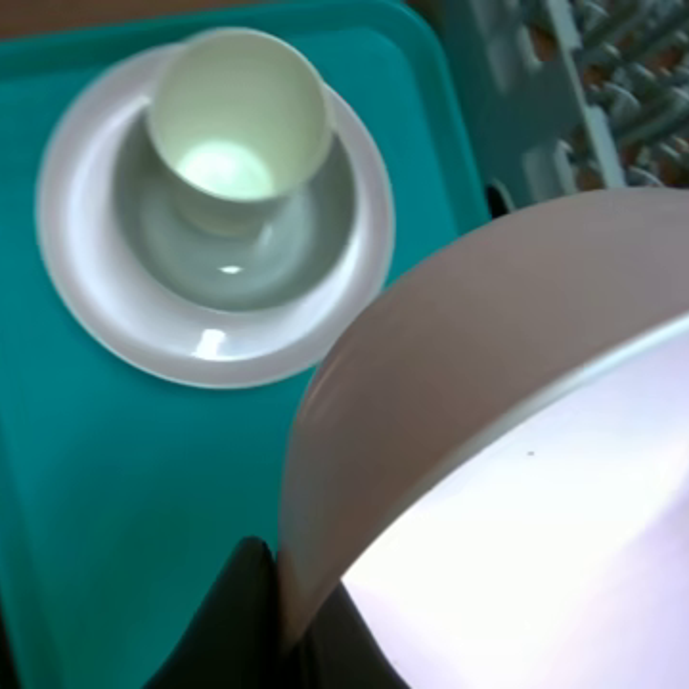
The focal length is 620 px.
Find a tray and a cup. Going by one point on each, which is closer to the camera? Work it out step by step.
Tray: pixel (127, 462), depth ≈ 32.5 cm
Cup: pixel (236, 115), depth ≈ 26.5 cm
Comparison: 26.5 < 32.5
Closer to the camera: cup
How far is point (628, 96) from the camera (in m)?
0.367
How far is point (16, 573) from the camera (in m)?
0.303
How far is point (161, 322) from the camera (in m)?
0.326
